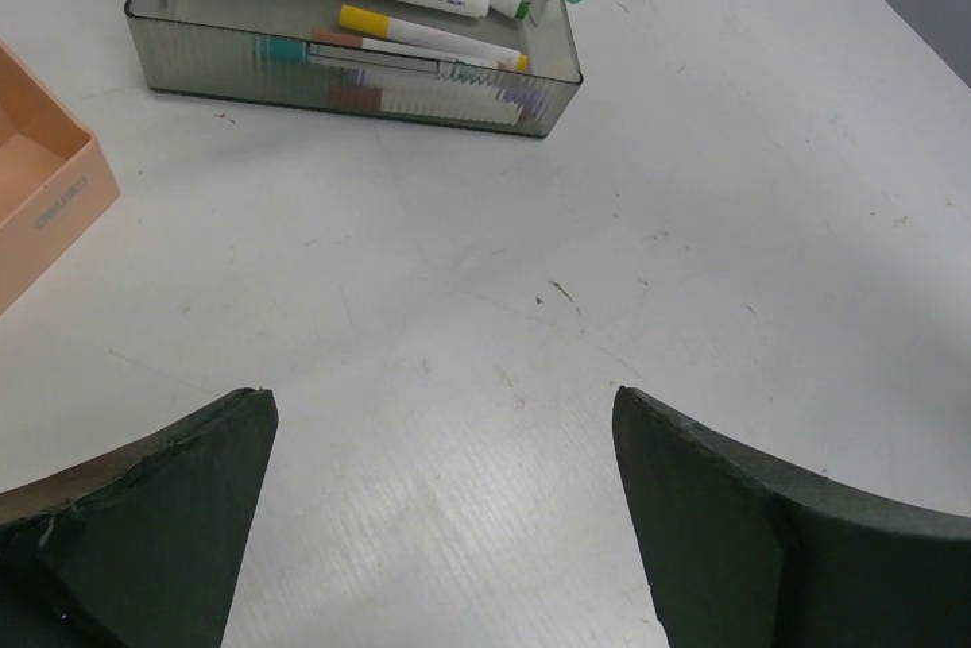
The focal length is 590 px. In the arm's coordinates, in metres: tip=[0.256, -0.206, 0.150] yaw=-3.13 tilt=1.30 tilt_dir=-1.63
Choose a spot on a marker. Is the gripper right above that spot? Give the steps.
Marker: at (385, 27)
Spot straight below the gripper: (368, 484)
Gap right in the picture ≈ -0.010 m, after correcting for the viewing angle (in raw pixels, the point is right of the landing spot)
Gap up in the picture ≈ 0.276 m
Picture right, in the arm's axes = (cos(yaw), sin(yaw)) = (cos(-3.13), sin(-3.13)) = (-1.000, -0.012)
Picture up, in the arm's axes = (-sin(yaw), cos(yaw)) = (0.012, -1.000)
Move = gap right × picture right + gap up × picture up = -0.010 × (-1.000, -0.012) + 0.276 × (0.012, -1.000) = (0.013, -0.276) m
Goal = tip + move = (0.256, -0.206) + (0.013, -0.276) = (0.269, -0.482) m
Length of the move = √(0.013² + (-0.276)²) = 0.276 m
Lined up (within 0.02 m)? 0.276 ≥ 0.02, so no
